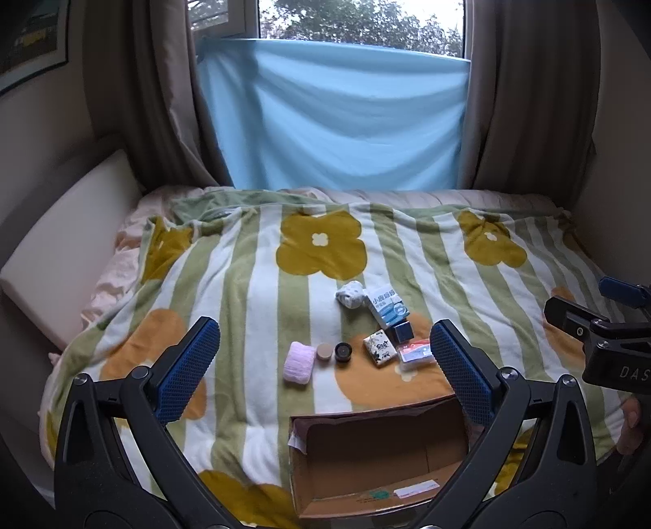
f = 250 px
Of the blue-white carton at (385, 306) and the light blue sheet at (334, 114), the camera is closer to the blue-white carton.
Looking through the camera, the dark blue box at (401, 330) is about 0.480 m away.
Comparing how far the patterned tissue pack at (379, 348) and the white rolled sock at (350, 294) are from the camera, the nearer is the patterned tissue pack.
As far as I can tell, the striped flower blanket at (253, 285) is 0.579 m from the camera.
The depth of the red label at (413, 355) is 0.438 m.
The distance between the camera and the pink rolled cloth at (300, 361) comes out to 0.454 m.
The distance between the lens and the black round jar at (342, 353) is 0.466 m.
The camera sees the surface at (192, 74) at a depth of 0.607 m.
